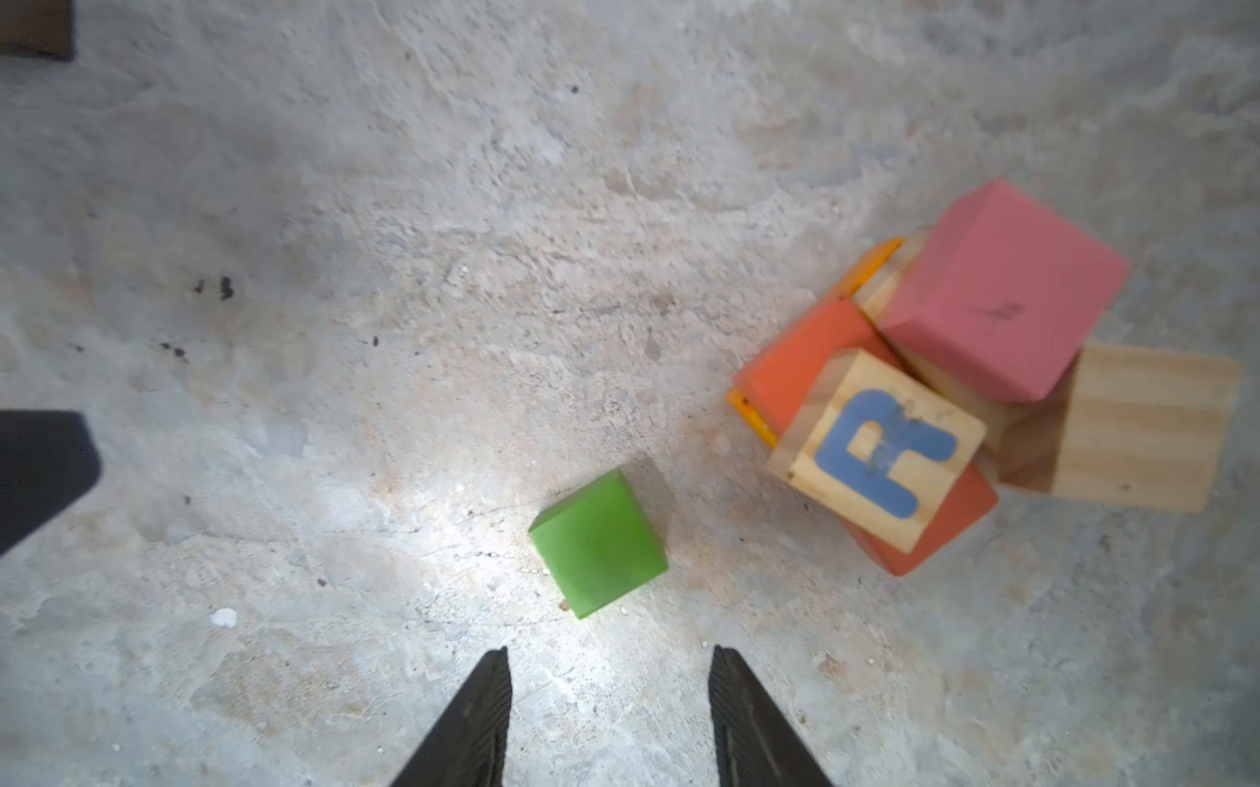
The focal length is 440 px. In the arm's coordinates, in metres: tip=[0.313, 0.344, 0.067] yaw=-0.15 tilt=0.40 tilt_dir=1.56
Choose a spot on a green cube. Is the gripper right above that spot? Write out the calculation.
Green cube: at (599, 545)
Where the gripper would land: (609, 601)
Error right in the picture ≈ -0.003 m
Error up in the picture ≈ 0.015 m
Picture right, in the arm's axes = (cos(yaw), sin(yaw)) = (cos(-0.15), sin(-0.15)) = (0.989, -0.149)
Picture up, in the arm's axes = (-sin(yaw), cos(yaw)) = (0.149, 0.989)
Move = error right × picture right + error up × picture up = -0.003 × (0.989, -0.149) + 0.015 × (0.149, 0.989) = (-0.001, 0.015) m
New position = tip + move = (0.313, 0.344) + (-0.001, 0.015) = (0.312, 0.359) m
Length of the move = √((-0.001)² + 0.015²) = 0.015 m
Lined up (within 0.02 m)? 0.015 < 0.02, so yes
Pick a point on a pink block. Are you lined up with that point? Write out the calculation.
Pink block: at (1003, 292)
Where the gripper would land: (609, 601)
Error right in the picture ≈ 0.078 m
Error up in the picture ≈ 0.074 m
Picture right, in the arm's axes = (cos(yaw), sin(yaw)) = (cos(-0.15), sin(-0.15)) = (0.989, -0.149)
Picture up, in the arm's axes = (-sin(yaw), cos(yaw)) = (0.149, 0.989)
Move = error right × picture right + error up × picture up = 0.078 × (0.989, -0.149) + 0.074 × (0.149, 0.989) = (0.088, 0.062) m
New position = tip + move = (0.313, 0.344) + (0.088, 0.062) = (0.401, 0.406) m
Length of the move = √(0.088² + 0.062²) = 0.108 m
Lined up (within 0.02 m)? 0.108 ≥ 0.02, so no
